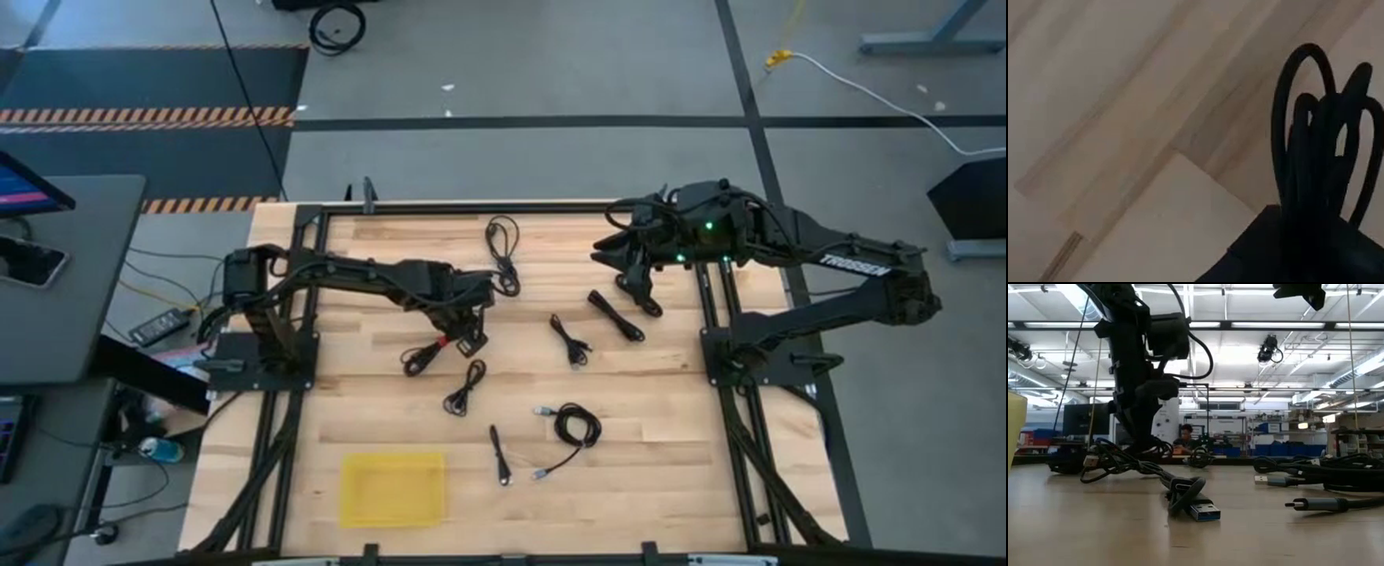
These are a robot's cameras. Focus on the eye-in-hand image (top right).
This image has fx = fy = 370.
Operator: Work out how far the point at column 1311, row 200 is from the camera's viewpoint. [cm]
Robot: 8.7
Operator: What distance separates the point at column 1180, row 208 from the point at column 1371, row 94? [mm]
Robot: 86
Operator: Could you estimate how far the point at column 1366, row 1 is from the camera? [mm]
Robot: 129
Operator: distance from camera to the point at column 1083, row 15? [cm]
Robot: 14.6
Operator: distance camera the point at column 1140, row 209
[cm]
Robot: 15.0
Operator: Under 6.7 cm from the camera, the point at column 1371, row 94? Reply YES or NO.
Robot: NO
